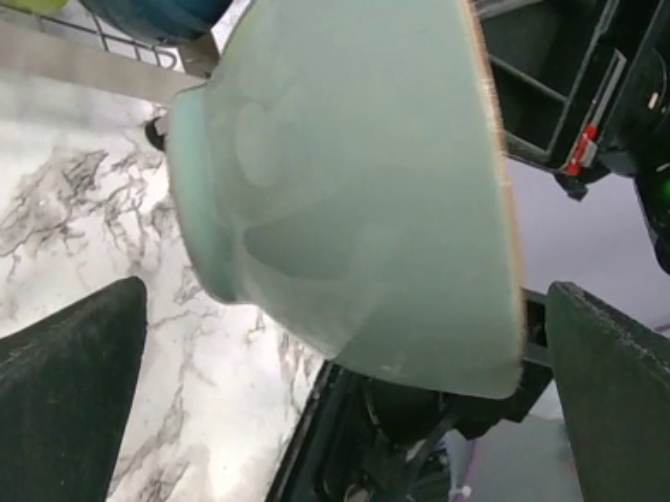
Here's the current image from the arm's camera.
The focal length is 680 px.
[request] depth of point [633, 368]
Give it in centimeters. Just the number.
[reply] 9.8
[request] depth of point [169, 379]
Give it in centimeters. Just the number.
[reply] 38.3
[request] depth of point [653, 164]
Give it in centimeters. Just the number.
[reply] 32.6
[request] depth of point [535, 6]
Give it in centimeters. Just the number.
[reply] 22.9
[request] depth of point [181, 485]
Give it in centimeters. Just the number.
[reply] 36.0
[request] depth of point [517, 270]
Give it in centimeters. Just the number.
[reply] 11.1
